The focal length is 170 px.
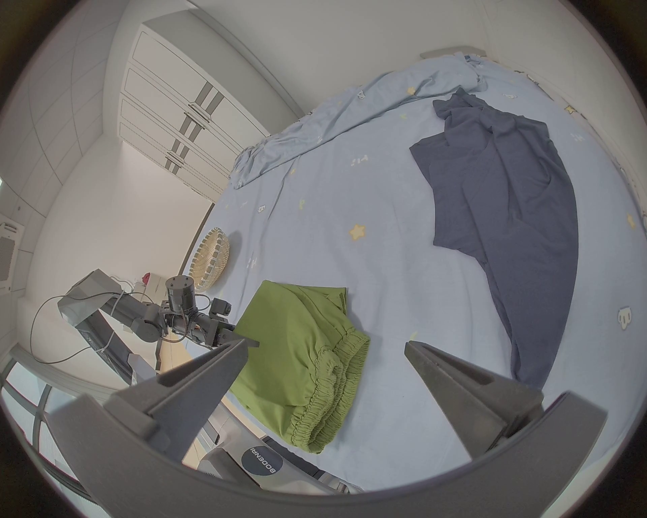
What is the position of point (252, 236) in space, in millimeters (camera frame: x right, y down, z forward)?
(-245, -80, 583)

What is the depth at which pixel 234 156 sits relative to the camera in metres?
1.41

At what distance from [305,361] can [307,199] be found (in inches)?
16.17

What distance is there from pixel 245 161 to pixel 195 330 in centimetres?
114.2

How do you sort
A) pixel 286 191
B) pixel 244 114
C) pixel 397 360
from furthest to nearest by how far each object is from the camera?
pixel 244 114 → pixel 286 191 → pixel 397 360

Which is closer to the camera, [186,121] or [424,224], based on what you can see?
[424,224]

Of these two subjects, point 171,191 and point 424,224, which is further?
point 171,191

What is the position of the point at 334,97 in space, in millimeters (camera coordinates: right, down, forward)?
(53, -784, 659)

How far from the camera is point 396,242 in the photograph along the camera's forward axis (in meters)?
0.28

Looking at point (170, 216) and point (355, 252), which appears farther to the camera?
point (170, 216)

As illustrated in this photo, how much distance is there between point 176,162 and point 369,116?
87.55 inches

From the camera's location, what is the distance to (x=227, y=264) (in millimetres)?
612

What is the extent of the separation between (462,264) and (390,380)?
190 mm

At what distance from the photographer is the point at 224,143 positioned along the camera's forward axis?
1268mm

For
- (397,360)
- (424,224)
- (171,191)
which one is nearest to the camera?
(397,360)

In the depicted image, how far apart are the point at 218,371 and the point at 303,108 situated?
77.12 inches

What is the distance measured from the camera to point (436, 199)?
0.877 feet

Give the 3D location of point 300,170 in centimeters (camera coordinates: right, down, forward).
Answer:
(-8.7, -33.6, 61.2)

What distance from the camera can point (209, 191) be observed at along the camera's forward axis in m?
1.99

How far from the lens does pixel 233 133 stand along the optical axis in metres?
1.17

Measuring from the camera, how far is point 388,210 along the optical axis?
0.32m

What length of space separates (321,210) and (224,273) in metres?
0.44

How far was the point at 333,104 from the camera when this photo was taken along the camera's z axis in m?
0.63
